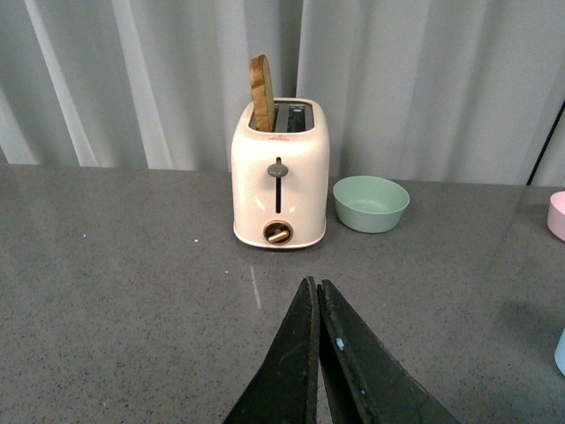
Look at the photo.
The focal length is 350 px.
Is the toaster too wide to fit between the fingers when they open to 0.06 m? Yes or no?
yes
The direction from the brown slice to the toaster in the image: down or up?
down
